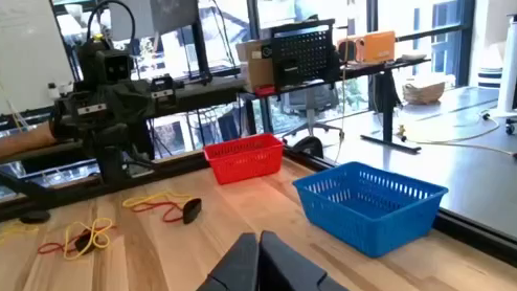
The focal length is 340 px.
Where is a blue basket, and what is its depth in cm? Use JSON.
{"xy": [369, 204], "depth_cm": 47.8}
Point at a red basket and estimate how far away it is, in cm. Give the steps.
Pixel: (244, 158)
Endpoints: (211, 166), (282, 150)
Apparent size = √((282 − 211)² + (166 − 150)²) = 73 px
Physical size ≈ 13.8 cm
Distance = focal length × physical size / apparent size = 340 × 13.8 / 73 = 64.3 cm
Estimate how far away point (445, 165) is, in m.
2.590
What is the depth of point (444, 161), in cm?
267.4
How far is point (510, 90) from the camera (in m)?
3.283
